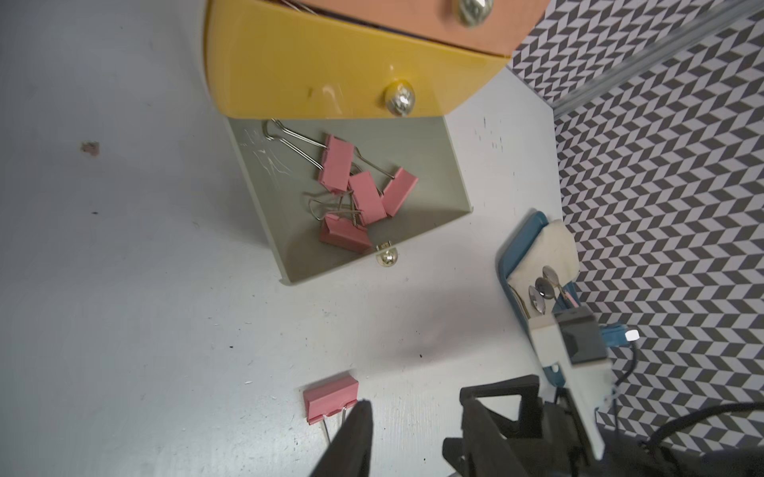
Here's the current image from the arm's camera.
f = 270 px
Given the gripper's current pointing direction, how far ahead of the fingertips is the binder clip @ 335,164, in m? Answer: 0.228 metres
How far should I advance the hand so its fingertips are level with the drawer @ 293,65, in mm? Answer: 109 millimetres
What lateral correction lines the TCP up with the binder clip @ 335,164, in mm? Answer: 70 millimetres to the left
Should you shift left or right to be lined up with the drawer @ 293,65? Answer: Left
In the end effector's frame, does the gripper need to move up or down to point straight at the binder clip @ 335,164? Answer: Up
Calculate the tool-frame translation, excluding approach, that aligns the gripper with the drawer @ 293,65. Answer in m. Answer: 0.059 metres to the left, 0.109 metres up
